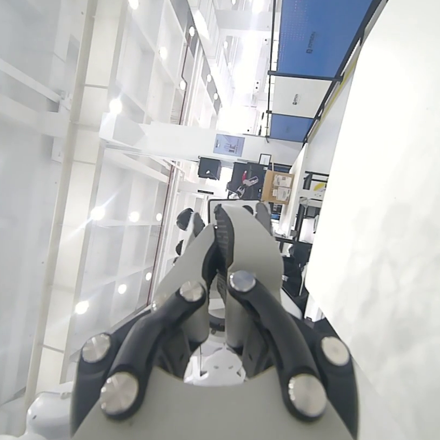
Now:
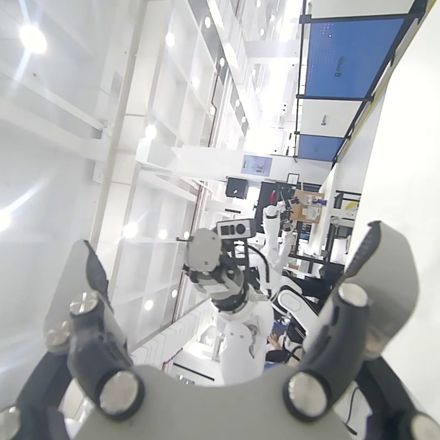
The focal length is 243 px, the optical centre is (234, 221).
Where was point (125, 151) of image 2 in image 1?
[87, 127]
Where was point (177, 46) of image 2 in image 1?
[141, 10]
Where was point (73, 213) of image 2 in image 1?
[30, 195]
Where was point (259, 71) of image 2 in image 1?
[231, 44]
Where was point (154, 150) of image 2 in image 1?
[120, 126]
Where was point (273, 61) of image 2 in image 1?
[245, 34]
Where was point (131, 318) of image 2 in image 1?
[104, 303]
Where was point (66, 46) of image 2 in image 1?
[9, 2]
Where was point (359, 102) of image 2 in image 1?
[329, 82]
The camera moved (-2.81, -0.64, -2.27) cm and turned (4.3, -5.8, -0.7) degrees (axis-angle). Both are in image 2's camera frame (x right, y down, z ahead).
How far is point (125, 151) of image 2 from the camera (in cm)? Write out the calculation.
Match in image 1: (87, 127)
Lens distortion: small
Corrected for the turn = (87, 127) rotated by (-4.3, 5.8, 0.7) degrees = (123, 150)
Shift in x = 123 - 125 = -2 px, too small to triangulate
Depth ≈ 346.0 cm
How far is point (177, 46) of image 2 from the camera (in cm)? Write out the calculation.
Match in image 1: (141, 10)
Lens distortion: small
Corrected for the turn = (141, 10) rotated by (-4.3, 5.8, 0.7) degrees = (175, 45)
Shift in x = 175 - 177 = -2 px, too small to triangulate
Depth ≈ 386.7 cm
